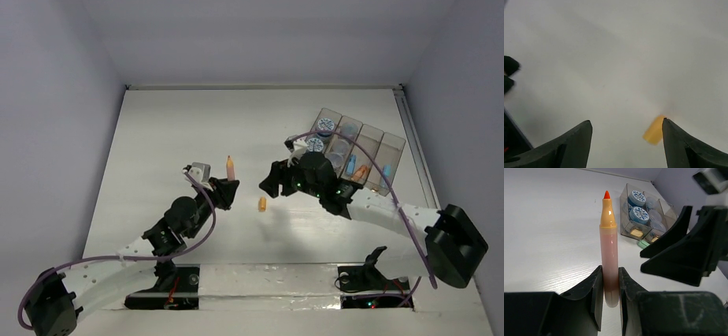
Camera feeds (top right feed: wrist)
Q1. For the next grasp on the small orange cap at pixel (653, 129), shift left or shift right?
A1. right

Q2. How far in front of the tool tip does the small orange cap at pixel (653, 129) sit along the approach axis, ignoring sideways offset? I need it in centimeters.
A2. approximately 5.1 cm

